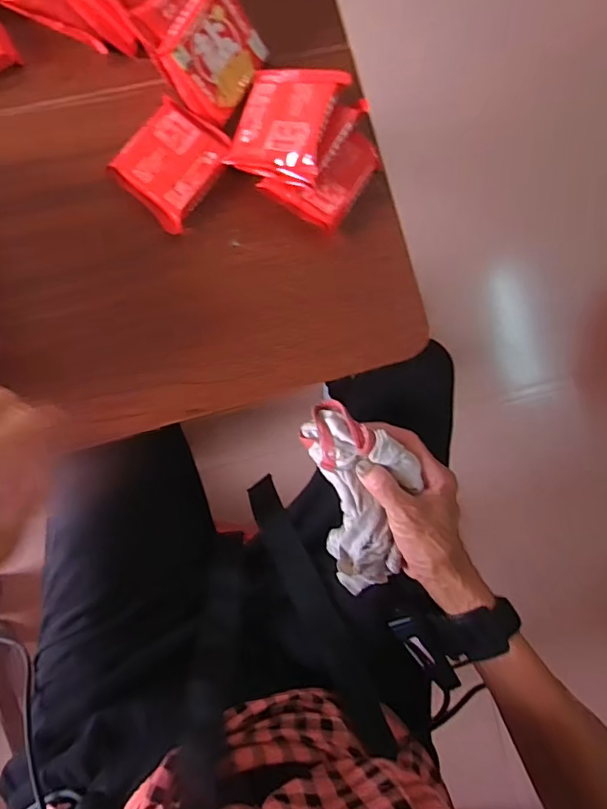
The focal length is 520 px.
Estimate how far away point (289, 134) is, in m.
0.41
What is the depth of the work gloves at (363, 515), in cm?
44.6
